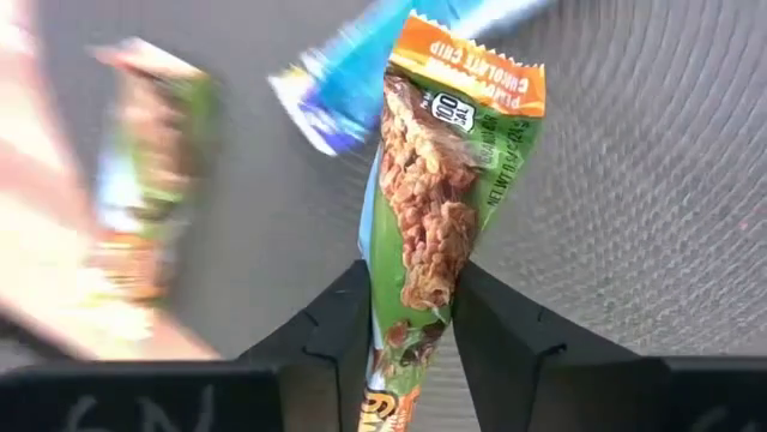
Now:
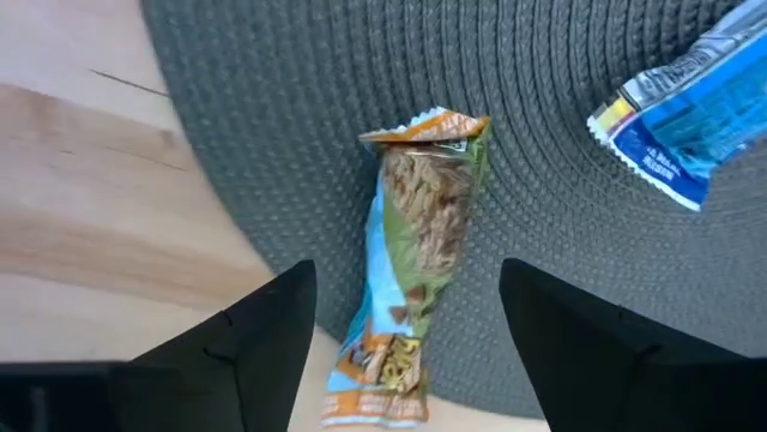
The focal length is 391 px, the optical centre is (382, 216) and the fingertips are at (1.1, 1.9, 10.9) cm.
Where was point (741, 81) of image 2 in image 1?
[360, 54]
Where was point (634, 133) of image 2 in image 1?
[306, 99]
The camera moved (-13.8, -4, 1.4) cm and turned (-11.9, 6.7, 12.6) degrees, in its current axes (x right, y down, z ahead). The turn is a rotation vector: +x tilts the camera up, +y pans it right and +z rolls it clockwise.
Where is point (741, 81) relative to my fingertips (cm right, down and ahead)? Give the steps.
Same point in image 1: (360, 54)
Lens distortion: small
Corrected for the turn = (360, 54) rotated by (11.9, -6.7, -12.6) degrees = (259, -40)
Parallax in x = 259 - 741 = -482 px
Pixels from centre = 259 - 382 = -123 px
Depth = (focal length * move right - pixels from centre * move ahead) / parallax = (391 * (-13.8) - (-123) * 1.4) / (-482) = (-5395.8 - (-172.2)) / (-482) = -5223.6 / (-482) = 10.8 cm
Right of the camera = (x - centre x) * depth / focal length = (741 - 382) * 10.8 / 391 = 9.9 cm
Down from the camera = (y - centre y) * depth / focal length = (81 - 216) * 10.8 / 391 = -3.7 cm
Offset = (right, down, depth) - fingertips = (9.9, -3.7, 10.8) - (1.1, 1.9, 10.9) = (8.8, -5.6, -0.1) cm
Between the fingers? no
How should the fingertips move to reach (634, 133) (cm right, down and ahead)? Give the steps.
Same point in image 1: (306, 99)
Lens distortion: small
Corrected for the turn = (306, 99) rotated by (11.9, -6.7, -12.6) degrees = (212, 26)
Parallax in x = 212 - 634 = -422 px
Pixels from centre = 212 - 382 = -170 px
Depth = (focal length * move right - pixels from centre * move ahead) / parallax = (391 * (-13.8) - (-170) * 1.4) / (-422) = (-5395.8 - (-238)) / (-422) = -5157.8 / (-422) = 12.2 cm
Right of the camera = (x - centre x) * depth / focal length = (634 - 382) * 12.2 / 391 = 7.9 cm
Down from the camera = (y - centre y) * depth / focal length = (133 - 216) * 12.2 / 391 = -2.6 cm
Offset = (right, down, depth) - fingertips = (7.9, -2.6, 12.2) - (1.1, 1.9, 10.9) = (6.8, -4.5, 1.3) cm
Between the fingers? no
